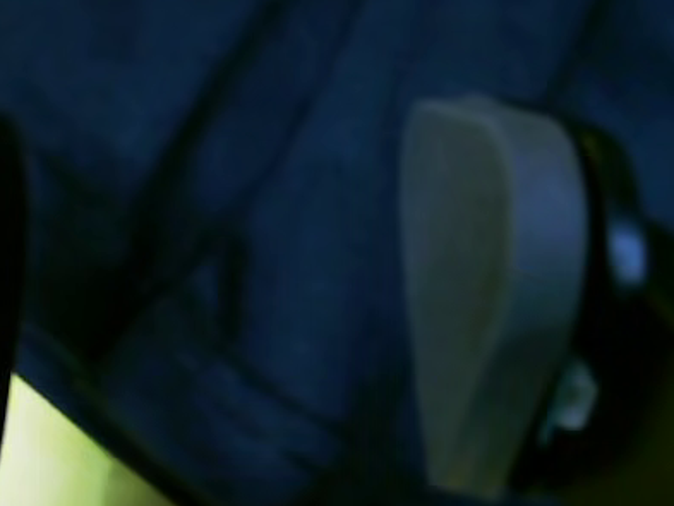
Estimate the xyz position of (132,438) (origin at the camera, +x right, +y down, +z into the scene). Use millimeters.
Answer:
(-36, 32, 159)

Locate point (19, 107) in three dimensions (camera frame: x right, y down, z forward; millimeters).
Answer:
(-52, -24, 147)

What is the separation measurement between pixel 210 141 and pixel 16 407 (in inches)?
2.21

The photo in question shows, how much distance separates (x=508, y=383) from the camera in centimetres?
8.9

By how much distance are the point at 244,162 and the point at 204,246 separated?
1.7 cm

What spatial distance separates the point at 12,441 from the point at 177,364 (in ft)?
0.100

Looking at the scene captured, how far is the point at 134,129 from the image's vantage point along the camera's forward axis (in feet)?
0.510

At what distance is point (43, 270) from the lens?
0.150 meters

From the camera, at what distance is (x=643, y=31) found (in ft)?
0.667

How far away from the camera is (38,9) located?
0.147 meters

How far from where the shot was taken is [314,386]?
17.2 cm

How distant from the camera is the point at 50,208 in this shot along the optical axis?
150 mm

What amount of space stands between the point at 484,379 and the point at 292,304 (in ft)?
0.274

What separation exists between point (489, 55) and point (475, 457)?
0.109m

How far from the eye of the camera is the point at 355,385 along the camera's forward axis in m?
0.176

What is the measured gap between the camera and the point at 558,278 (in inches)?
3.33

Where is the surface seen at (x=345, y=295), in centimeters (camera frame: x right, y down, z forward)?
(0.1, 0.8, 17.4)
